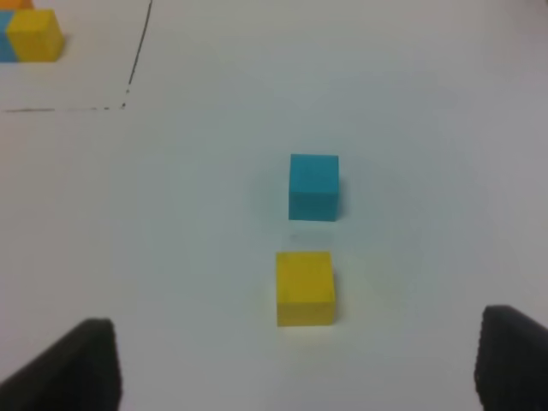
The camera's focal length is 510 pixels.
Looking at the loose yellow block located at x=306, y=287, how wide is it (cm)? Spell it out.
Four centimetres.
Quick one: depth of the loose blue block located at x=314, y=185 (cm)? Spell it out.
Forty-one centimetres.
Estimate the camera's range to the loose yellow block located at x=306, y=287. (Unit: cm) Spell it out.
Thirty-six centimetres.
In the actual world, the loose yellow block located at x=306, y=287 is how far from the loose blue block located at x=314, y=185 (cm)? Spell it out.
Nine centimetres.
